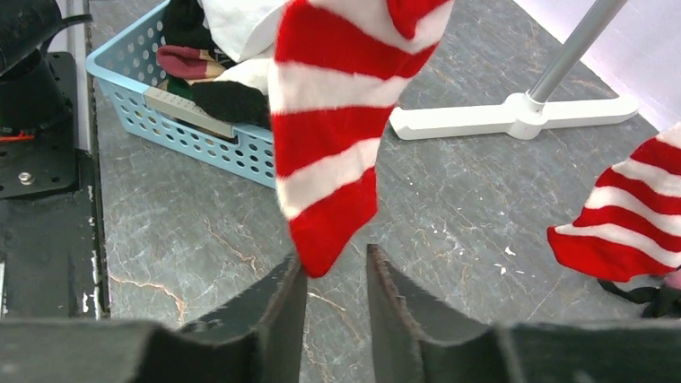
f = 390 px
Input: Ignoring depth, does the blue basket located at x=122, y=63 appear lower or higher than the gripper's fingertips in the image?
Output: The blue basket located at x=122, y=63 is higher in the image.
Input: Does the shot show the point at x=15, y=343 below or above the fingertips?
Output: The point at x=15, y=343 appears below the fingertips in the shot.
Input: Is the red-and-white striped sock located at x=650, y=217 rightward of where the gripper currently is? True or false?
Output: True
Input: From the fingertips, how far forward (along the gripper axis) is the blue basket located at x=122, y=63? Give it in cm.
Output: About 24.7 centimetres along the axis.
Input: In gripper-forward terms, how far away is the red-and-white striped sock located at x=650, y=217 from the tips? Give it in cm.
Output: 4.4 centimetres.
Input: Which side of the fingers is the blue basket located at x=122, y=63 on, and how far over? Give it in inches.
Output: 7.9 inches left.
